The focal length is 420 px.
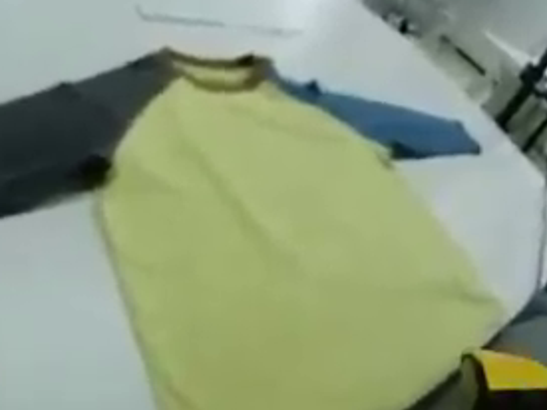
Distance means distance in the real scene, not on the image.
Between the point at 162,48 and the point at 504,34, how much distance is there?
506.9 cm

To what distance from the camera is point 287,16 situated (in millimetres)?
774

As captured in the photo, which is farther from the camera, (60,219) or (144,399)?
(60,219)

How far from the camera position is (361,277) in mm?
366

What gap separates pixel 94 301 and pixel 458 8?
562.9 cm

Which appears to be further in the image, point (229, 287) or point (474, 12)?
point (474, 12)

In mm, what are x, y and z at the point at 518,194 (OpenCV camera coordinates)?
(436, -13, 657)

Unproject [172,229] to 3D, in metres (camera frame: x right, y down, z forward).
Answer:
(-0.077, 0.019, 0.317)

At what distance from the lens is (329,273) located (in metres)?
0.354

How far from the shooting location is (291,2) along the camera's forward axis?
85.2 centimetres

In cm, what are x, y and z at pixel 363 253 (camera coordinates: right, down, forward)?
(8.5, 4.6, 38.9)

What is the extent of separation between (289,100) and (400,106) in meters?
0.243

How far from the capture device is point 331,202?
42.0 centimetres

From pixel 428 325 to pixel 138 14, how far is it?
0.545 meters

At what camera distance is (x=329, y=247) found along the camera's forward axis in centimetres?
37.5

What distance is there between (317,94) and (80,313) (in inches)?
16.64

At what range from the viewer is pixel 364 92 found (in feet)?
2.139

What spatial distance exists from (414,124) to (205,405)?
54.1 cm

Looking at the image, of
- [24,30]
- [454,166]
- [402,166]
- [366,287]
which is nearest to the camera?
[366,287]

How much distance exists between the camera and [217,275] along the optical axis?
30.7 centimetres

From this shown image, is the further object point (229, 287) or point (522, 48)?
point (522, 48)

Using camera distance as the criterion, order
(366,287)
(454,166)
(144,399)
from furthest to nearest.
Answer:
(454,166) → (366,287) → (144,399)

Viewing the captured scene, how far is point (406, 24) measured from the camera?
136.92 inches
